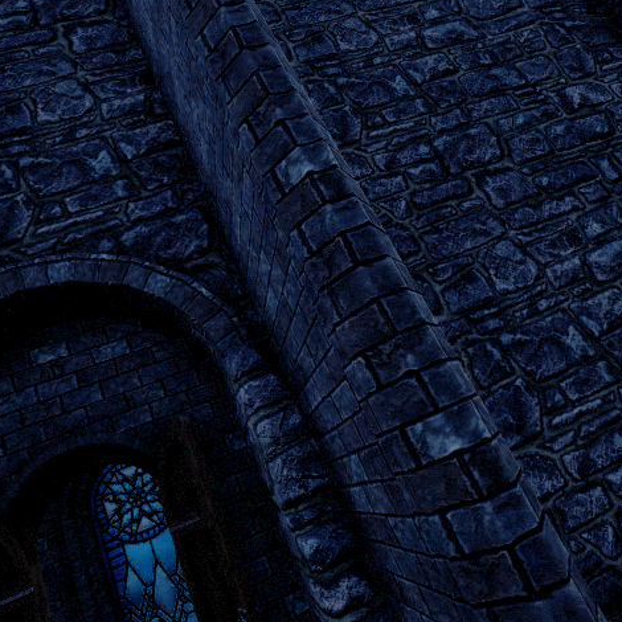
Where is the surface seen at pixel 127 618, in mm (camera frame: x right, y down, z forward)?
(-2382, 4005, 4945)

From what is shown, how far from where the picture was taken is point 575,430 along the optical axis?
3927 mm

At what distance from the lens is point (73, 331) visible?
4118 mm

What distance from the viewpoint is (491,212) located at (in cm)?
484

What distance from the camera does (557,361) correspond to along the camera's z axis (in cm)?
420

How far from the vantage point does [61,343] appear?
159 inches

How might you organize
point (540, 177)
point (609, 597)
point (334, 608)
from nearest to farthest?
point (334, 608), point (609, 597), point (540, 177)

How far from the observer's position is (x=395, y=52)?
5.67 metres

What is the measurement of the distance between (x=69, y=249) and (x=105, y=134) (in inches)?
55.5

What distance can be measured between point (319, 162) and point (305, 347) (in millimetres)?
1117

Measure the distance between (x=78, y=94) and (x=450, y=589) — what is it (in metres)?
5.45

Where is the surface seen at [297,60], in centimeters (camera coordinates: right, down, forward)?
(-20, -294, 533)

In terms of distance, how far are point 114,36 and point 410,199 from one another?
3891 millimetres

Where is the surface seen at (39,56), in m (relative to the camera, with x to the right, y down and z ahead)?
(-3.03, -2.81, 4.69)

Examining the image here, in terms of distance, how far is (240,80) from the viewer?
2.54 metres

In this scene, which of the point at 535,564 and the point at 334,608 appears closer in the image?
the point at 535,564

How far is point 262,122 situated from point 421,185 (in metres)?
2.81

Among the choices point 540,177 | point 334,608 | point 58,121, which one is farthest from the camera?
point 540,177

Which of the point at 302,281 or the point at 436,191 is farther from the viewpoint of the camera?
the point at 436,191

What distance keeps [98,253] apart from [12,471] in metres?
2.14

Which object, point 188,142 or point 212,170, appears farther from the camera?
point 188,142

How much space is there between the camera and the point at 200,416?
4.00m

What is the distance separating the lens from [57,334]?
4073mm
